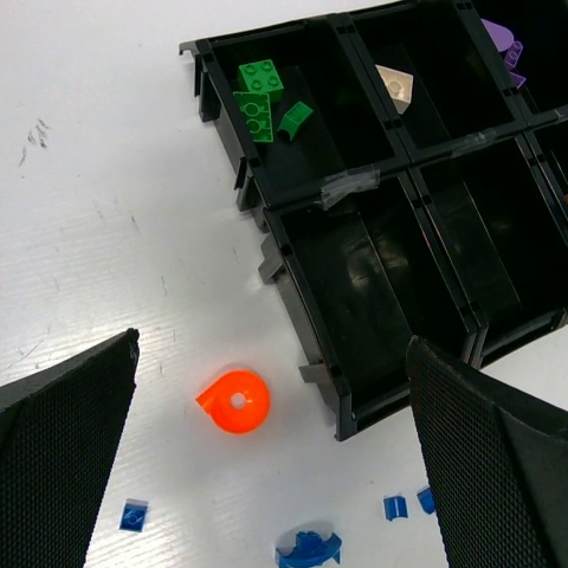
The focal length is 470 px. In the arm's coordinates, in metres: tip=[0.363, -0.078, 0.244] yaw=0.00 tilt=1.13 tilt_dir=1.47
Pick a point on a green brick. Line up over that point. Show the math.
Green brick: pixel (259, 77)
Spot straight below the gripper: (220, 375)
Gap right in the picture ≈ 0.020 m
Gap up in the picture ≈ 0.260 m
Picture right, in the arm's axes = (cos(yaw), sin(yaw)) = (cos(0.00), sin(0.00)) = (1.000, 0.000)
Picture up, in the arm's axes = (-sin(yaw), cos(yaw)) = (0.000, 1.000)
Move = gap right × picture right + gap up × picture up = 0.020 × (1.000, 0.000) + 0.260 × (0.000, 1.000) = (0.020, 0.260) m
Target = tip + move = (0.363, -0.078) + (0.020, 0.260) = (0.383, 0.182) m
Distance to move = √(0.020² + 0.260²) = 0.261 m
Lined up before the move (within 0.02 m)? 0.261 ≥ 0.02, so no
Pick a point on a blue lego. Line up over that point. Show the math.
Blue lego: pixel (311, 550)
Spot straight below the gripper: (220, 375)
Gap right in the picture ≈ 0.074 m
Gap up in the picture ≈ -0.128 m
Picture right, in the arm's axes = (cos(yaw), sin(yaw)) = (cos(0.00), sin(0.00)) = (1.000, 0.000)
Picture up, in the arm's axes = (-sin(yaw), cos(yaw)) = (0.000, 1.000)
Move = gap right × picture right + gap up × picture up = 0.074 × (1.000, 0.000) + (-0.128) × (0.000, 1.000) = (0.074, -0.128) m
Target = tip + move = (0.363, -0.078) + (0.074, -0.128) = (0.437, -0.206) m
Distance to move = √(0.074² + (-0.128)²) = 0.148 m
Lined up before the move (within 0.02 m)? 0.148 ≥ 0.02, so no
